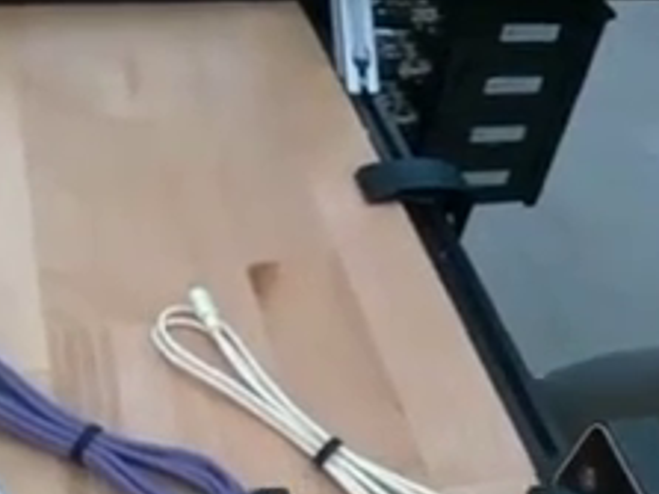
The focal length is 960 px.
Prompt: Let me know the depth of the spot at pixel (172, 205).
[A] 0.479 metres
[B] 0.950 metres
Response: A

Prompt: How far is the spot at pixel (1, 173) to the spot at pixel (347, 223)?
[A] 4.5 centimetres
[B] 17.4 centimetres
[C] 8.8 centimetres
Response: B

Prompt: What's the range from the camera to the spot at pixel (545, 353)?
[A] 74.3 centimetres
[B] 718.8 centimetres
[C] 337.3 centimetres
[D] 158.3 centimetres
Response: D

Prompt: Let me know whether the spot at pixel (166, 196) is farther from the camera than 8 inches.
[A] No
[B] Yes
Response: B

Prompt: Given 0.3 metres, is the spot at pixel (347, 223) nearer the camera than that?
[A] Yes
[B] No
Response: B

